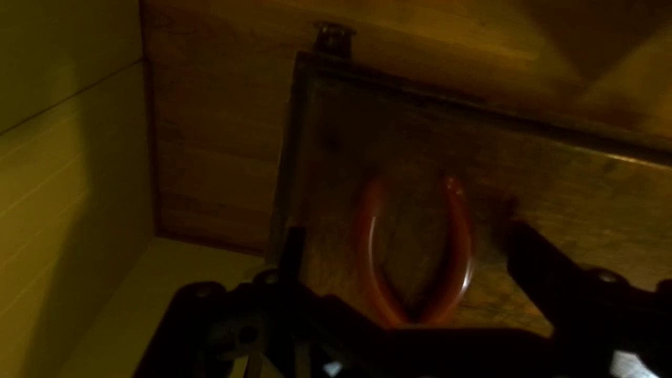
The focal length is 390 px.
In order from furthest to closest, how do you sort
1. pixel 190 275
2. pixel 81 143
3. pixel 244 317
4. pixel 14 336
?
1. pixel 190 275
2. pixel 81 143
3. pixel 14 336
4. pixel 244 317

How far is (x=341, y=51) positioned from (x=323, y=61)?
49 millimetres

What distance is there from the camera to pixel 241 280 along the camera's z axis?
111.0 centimetres

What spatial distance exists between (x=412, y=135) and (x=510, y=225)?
0.057 metres

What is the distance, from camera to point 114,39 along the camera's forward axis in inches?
29.76

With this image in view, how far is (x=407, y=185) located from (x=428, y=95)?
3.4 cm

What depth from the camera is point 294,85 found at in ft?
0.457

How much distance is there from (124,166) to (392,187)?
2.929ft

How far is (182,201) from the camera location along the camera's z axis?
1.109 m

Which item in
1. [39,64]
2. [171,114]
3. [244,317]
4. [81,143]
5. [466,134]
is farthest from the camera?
[171,114]

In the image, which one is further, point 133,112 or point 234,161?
point 234,161

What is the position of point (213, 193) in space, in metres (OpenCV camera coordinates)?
(-0.352, 0.008, 1.088)

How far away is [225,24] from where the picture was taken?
2.785 ft

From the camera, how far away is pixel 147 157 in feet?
3.229

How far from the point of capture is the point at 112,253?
895 mm

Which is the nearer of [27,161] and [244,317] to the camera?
[244,317]

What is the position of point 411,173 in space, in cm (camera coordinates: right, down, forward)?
(2.7, -0.7, 14.4)

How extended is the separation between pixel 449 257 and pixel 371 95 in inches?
2.93

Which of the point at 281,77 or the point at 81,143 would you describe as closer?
the point at 81,143

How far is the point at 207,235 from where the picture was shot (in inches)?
46.24

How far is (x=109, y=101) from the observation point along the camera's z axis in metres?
0.779

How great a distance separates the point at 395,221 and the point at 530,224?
0.175ft

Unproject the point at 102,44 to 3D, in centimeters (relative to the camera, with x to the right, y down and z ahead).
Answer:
(-44.4, -27.6, 72.5)
